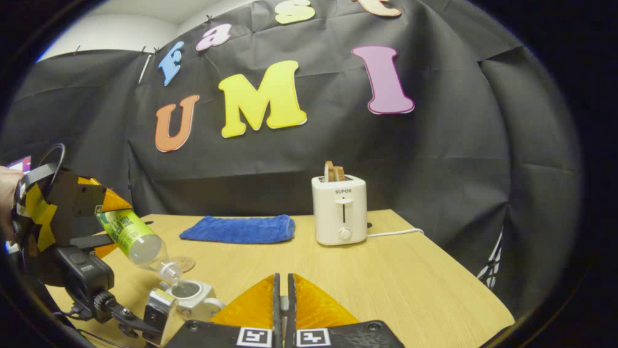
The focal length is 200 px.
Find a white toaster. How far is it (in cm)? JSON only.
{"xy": [338, 195], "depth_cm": 41.4}
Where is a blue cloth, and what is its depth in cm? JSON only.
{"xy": [243, 231], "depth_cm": 55.4}
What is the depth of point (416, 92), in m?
0.459
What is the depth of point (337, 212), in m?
0.420
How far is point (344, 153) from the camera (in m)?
0.612
